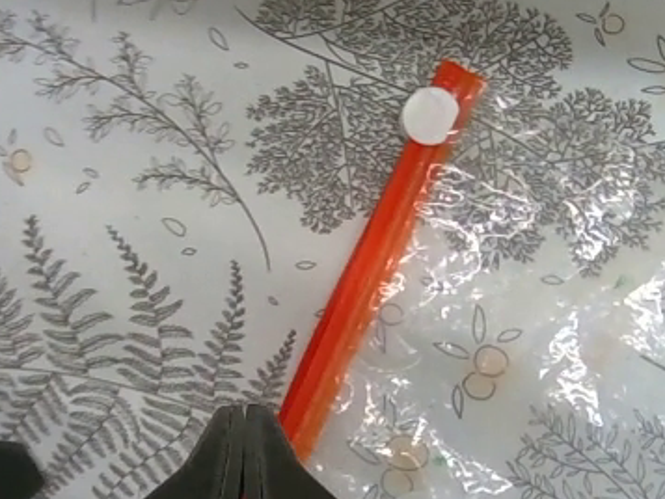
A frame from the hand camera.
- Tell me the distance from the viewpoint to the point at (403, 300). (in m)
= 0.220
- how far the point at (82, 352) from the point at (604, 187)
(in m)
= 0.166
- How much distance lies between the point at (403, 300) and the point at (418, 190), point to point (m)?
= 0.032
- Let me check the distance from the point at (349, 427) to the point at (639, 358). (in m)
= 0.084
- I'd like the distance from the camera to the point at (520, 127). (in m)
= 0.219
